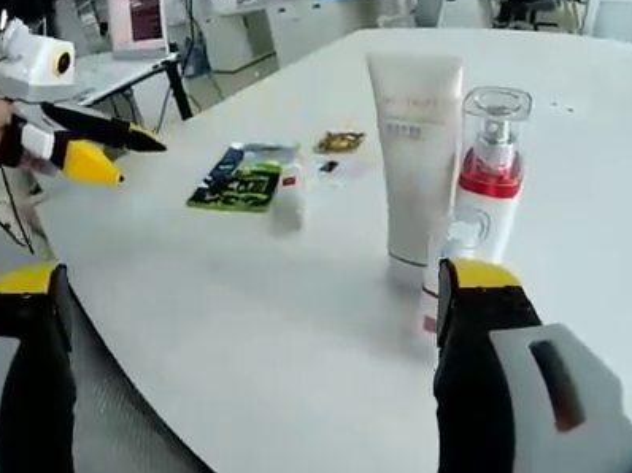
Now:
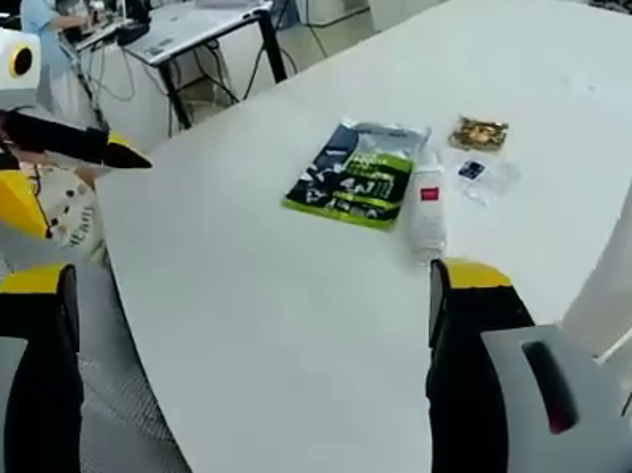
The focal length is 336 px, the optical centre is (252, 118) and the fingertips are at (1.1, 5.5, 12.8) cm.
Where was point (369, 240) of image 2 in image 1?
[248, 221]
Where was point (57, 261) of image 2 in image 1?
[43, 263]
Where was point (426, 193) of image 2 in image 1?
[285, 182]
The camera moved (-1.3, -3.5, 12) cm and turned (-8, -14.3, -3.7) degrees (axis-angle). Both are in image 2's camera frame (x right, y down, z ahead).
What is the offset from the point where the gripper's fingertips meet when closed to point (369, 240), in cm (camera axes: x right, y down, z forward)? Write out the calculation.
Match in image 1: (248, 221)
Lens distortion: too large to triangulate
Estimated depth ≈ 25.4 cm
Right of the camera ≈ 9.7 cm
Down from the camera ≈ 10.1 cm
Offset = (right, down, depth) − fingertips = (9.7, 10.1, 25.4) − (1.1, 5.5, 12.8) = (8.6, 4.6, 12.6) cm
Between the fingers? no
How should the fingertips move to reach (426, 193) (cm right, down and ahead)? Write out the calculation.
Match in image 1: (285, 182)
Lens distortion: too large to triangulate
Estimated depth ≈ 23.9 cm
Right of the camera ≈ 14.0 cm
Down from the camera ≈ 6.0 cm
Offset = (right, down, depth) − fingertips = (14.0, 6.0, 23.9) − (1.1, 5.5, 12.8) = (12.9, 0.5, 11.1) cm
Between the fingers? no
